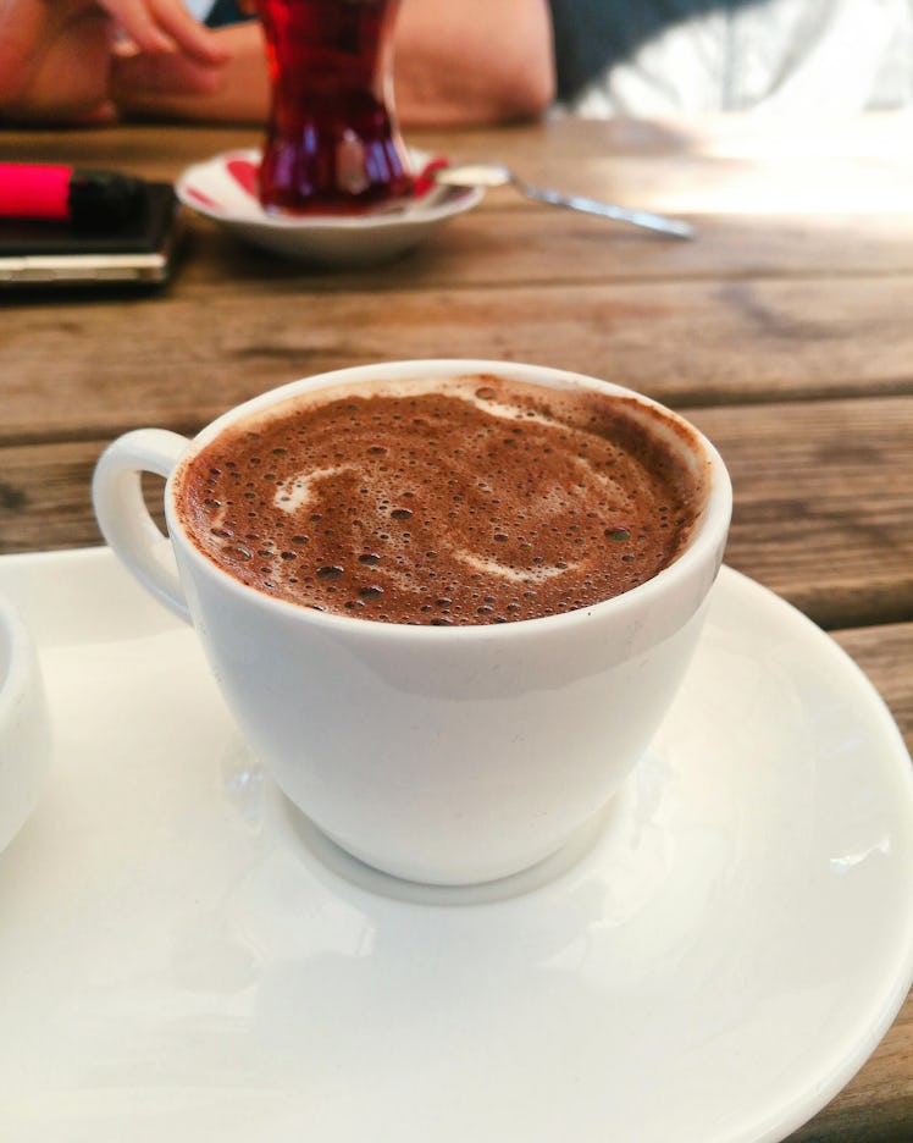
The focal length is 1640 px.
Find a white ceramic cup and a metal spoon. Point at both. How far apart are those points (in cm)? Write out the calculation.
White ceramic cup: pixel (430, 693), depth ≈ 22.5 cm
Metal spoon: pixel (555, 197), depth ≈ 52.1 cm
Gap across the image ≈ 14.0 cm
Depth gap = 52.1 − 22.5 = 29.6 cm
Total distance = √(gap across the image² + depth gap²) = √(14.0² + 29.6²) = 32.7 cm
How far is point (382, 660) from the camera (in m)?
0.22
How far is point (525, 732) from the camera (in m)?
0.23
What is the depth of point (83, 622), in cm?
29.7
